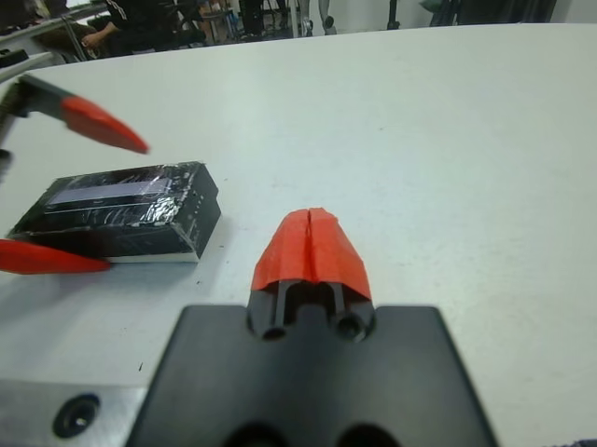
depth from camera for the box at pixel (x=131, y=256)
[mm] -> Approx. 149 millimetres.
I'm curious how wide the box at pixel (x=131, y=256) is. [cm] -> Approx. 5.4 centimetres.
